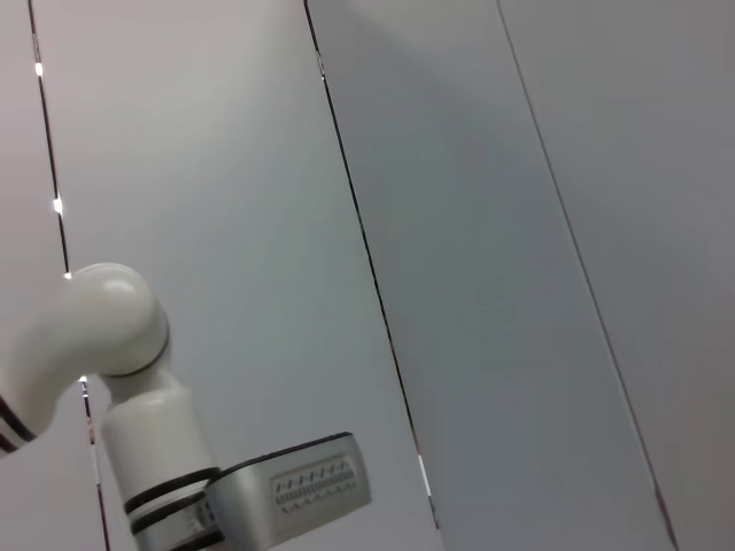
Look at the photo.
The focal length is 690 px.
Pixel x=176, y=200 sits 93.3 cm from the camera.
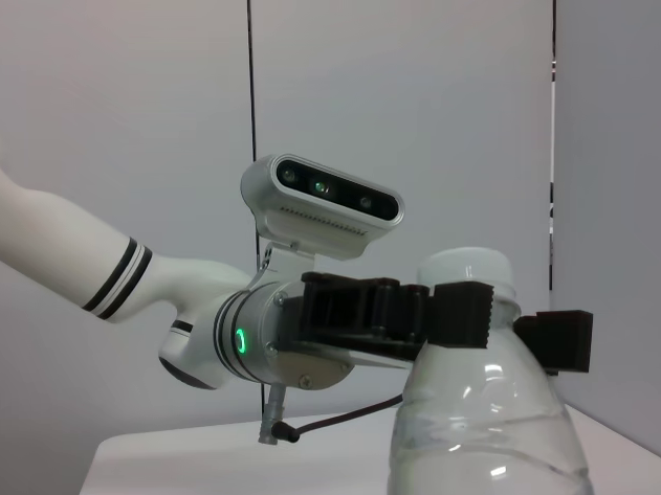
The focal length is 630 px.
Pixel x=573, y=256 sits 80.8 cm from the camera.
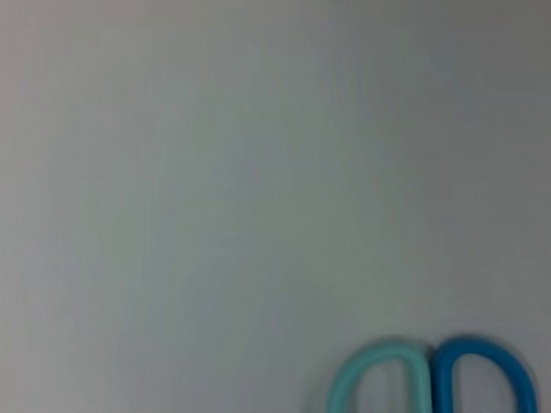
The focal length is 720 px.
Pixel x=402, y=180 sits 18.9 cm from the camera.
